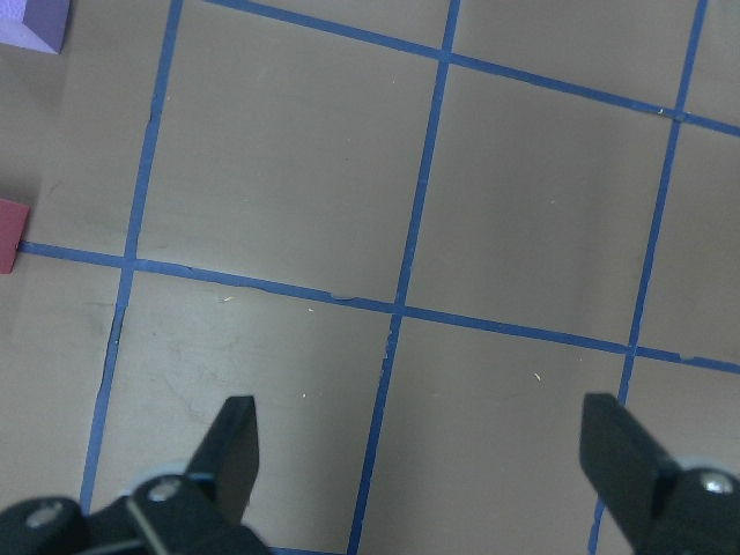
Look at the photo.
**Question:** How much more forward travel do the fingers need to be level with the purple block? Give it in millimeters.
**Answer:** Around 284 mm to go.

**Question:** The purple block sits on which side of the fingers, left or right?
**Answer:** Easy: left.

**Question:** Identify whether the end effector should move up or down in the wrist image to point at the purple block.
**Answer:** The gripper should go up.

